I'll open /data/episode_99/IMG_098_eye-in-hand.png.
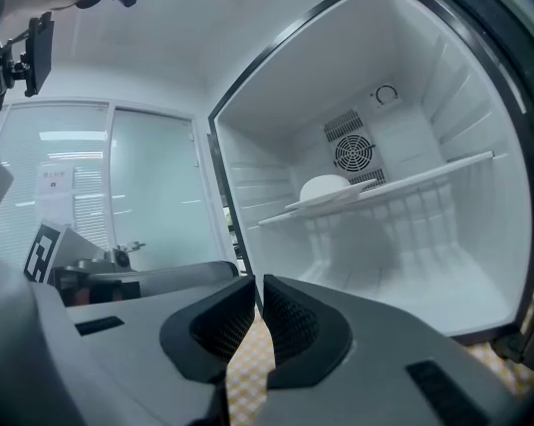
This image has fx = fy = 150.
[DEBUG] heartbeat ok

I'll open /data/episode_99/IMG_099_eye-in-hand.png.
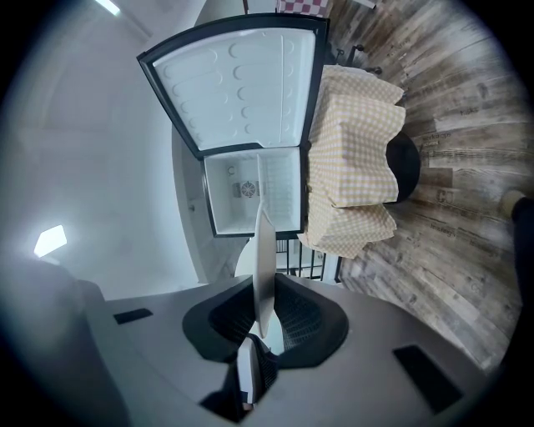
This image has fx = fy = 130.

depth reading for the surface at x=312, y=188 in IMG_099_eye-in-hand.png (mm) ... 504
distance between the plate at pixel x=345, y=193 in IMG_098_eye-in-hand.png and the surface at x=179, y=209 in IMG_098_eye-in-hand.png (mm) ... 1389
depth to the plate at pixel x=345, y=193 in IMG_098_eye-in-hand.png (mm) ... 177
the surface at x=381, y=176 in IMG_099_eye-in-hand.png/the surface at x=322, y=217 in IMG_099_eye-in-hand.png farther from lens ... surface at x=322, y=217 in IMG_099_eye-in-hand.png
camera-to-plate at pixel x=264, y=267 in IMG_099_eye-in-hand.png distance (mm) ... 103
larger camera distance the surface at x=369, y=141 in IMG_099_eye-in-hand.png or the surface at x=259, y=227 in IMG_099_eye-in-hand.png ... surface at x=369, y=141 in IMG_099_eye-in-hand.png
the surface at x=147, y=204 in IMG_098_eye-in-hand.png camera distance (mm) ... 1038
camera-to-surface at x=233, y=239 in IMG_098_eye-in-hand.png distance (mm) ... 1601
